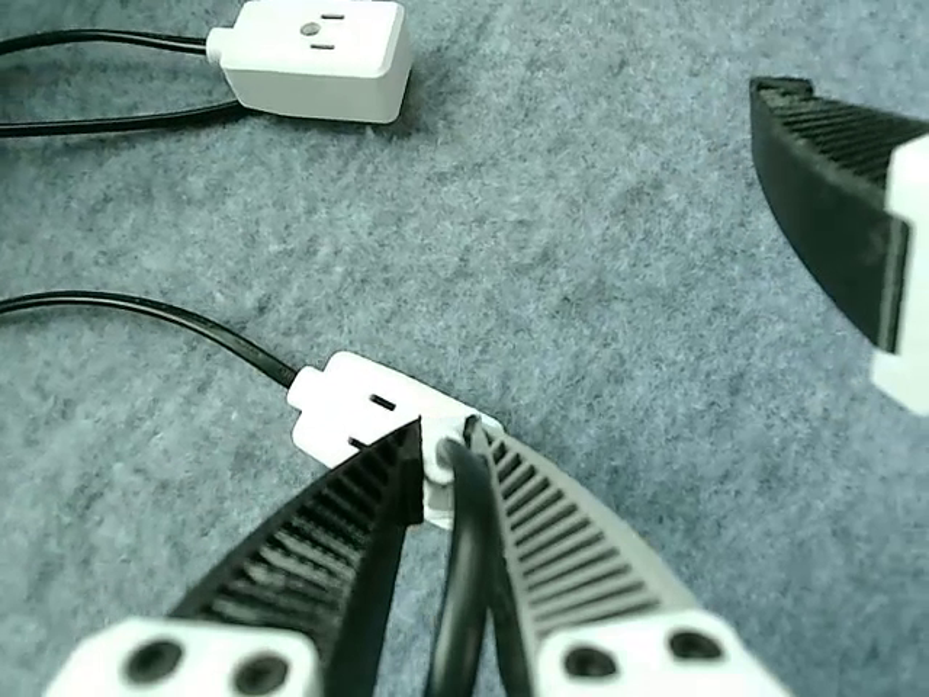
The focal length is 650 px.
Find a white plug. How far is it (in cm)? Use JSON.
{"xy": [308, 79], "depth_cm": 16.4}
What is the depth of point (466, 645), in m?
0.095
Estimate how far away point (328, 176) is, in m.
0.166
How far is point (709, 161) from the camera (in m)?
0.161
